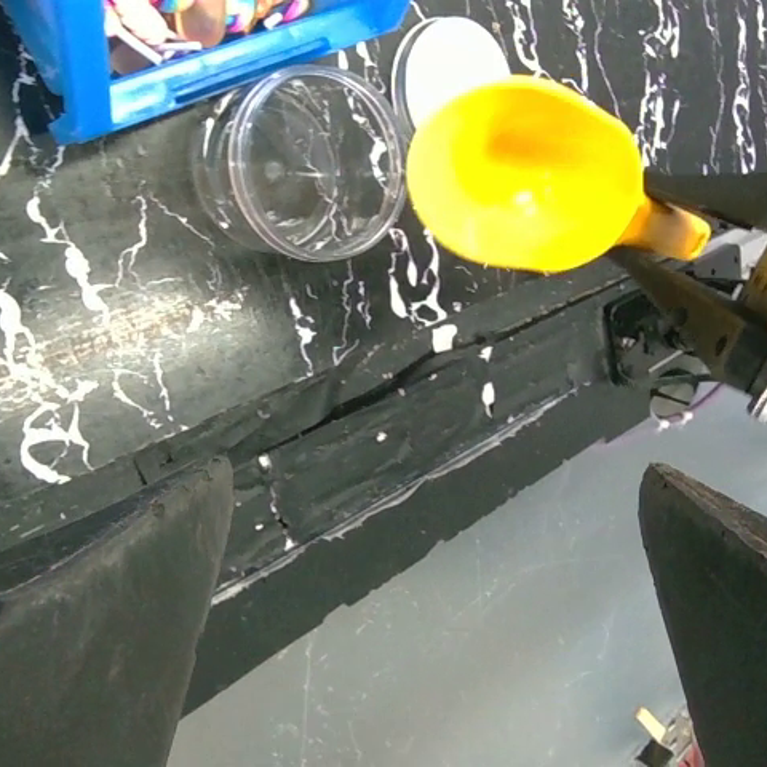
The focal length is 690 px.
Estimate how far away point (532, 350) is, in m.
0.50
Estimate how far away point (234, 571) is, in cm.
37.8
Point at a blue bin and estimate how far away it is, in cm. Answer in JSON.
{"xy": [109, 103], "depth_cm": 23.1}
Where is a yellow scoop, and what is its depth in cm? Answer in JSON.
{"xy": [528, 198], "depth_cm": 26.2}
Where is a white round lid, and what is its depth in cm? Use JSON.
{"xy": [453, 59], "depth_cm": 39.2}
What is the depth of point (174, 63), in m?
0.26
